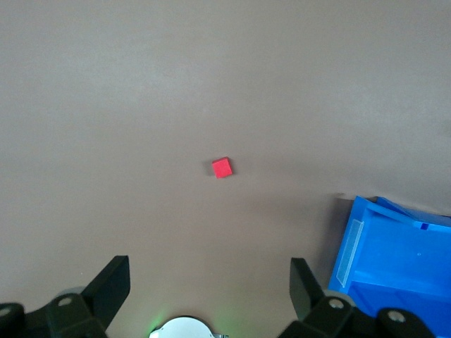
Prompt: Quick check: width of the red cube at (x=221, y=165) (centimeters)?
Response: 3.9 cm

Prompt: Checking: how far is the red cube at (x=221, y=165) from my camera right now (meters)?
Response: 0.597 m

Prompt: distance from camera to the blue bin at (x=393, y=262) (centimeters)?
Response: 64.2 cm

